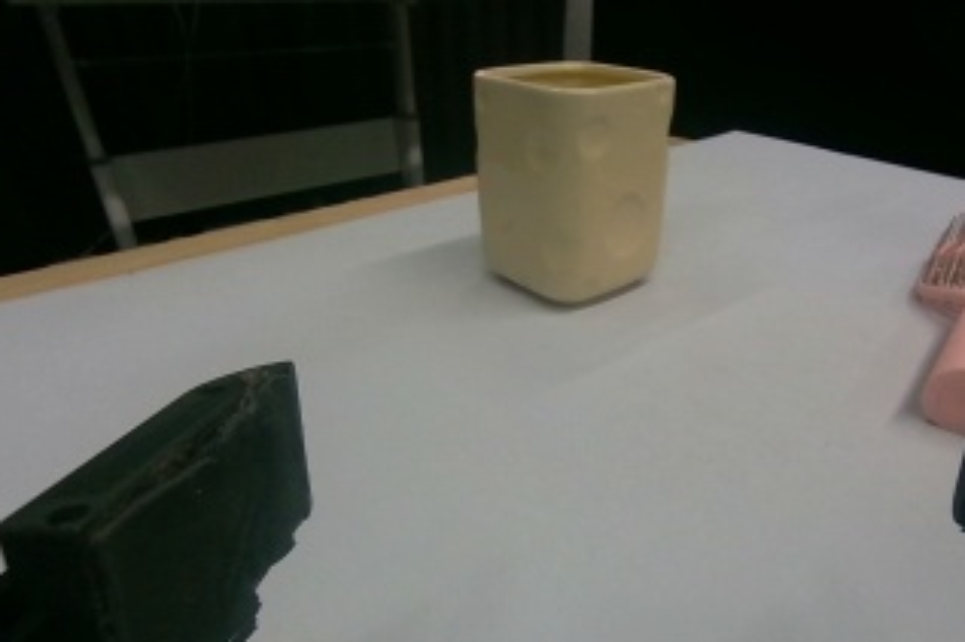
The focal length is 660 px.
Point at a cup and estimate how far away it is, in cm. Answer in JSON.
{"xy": [570, 114], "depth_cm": 29.6}
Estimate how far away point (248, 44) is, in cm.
158.0
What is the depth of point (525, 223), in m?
0.339
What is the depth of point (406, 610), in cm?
18.9
